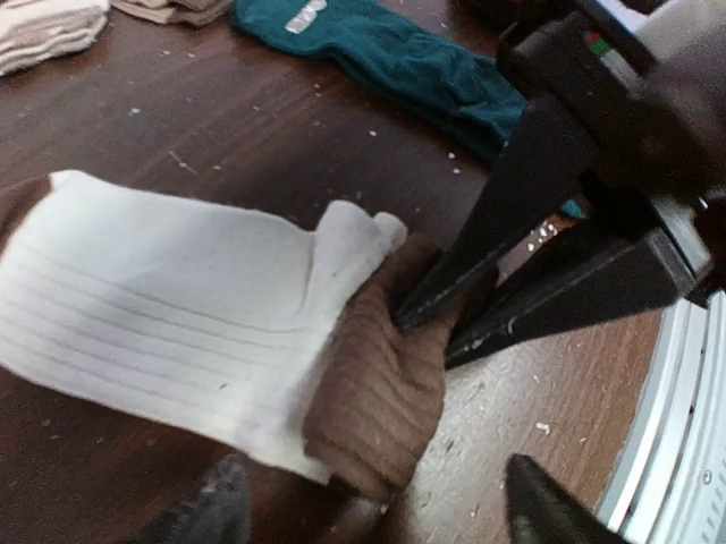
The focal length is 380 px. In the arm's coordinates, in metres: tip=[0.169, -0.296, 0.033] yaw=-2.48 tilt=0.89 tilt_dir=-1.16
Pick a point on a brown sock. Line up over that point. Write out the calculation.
Brown sock: pixel (371, 419)
Spot straight below the gripper: (376, 477)
Offset right in the image ~ -0.003 m
Offset up in the image ~ 0.016 m
Image right, in the arm's axes = (cos(yaw), sin(yaw)) = (cos(-2.48), sin(-2.48)) = (-0.789, -0.614)
Image up, in the arm's axes = (-sin(yaw), cos(yaw)) = (0.614, -0.789)
Move = offset right * image right + offset up * image up = -0.003 * (-0.789, -0.614) + 0.016 * (0.614, -0.789) = (0.012, -0.011) m
Goal = tip + move = (0.169, -0.296) + (0.012, -0.011) = (0.181, -0.307) m
Distance to move = sqrt(0.012**2 + (-0.011)**2) = 0.016 m
Lined up before moving (within 0.02 m)? 0.016 < 0.02, so yes
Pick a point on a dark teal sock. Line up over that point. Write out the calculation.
Dark teal sock: pixel (429, 76)
Spot straight below the gripper: (376, 477)
Offset right in the image ~ 0.030 m
Offset up in the image ~ 0.182 m
Image right, in the arm's axes = (cos(yaw), sin(yaw)) = (cos(-2.48), sin(-2.48)) = (-0.789, -0.614)
Image up, in the arm's axes = (-sin(yaw), cos(yaw)) = (0.614, -0.789)
Move = offset right * image right + offset up * image up = 0.030 * (-0.789, -0.614) + 0.182 * (0.614, -0.789) = (0.088, -0.162) m
Goal = tip + move = (0.169, -0.296) + (0.088, -0.162) = (0.257, -0.458) m
Distance to move = sqrt(0.088**2 + (-0.162)**2) = 0.184 m
Lined up before moving (within 0.02 m)? 0.184 >= 0.02, so no
